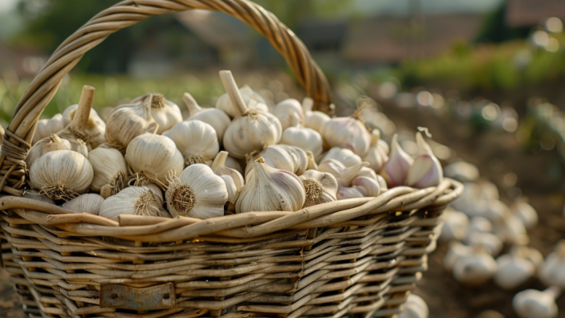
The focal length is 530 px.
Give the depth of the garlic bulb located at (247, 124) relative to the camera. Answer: About 458 mm.
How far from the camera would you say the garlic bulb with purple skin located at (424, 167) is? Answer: About 492 mm.
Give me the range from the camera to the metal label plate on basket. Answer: About 362 mm.
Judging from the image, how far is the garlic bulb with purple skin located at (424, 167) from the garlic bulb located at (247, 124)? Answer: About 173 mm.
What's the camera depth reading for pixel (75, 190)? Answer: About 418 mm.
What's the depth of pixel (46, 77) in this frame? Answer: About 399 mm.
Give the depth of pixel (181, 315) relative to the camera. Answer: About 379 mm.
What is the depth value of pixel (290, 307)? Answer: About 395 mm.
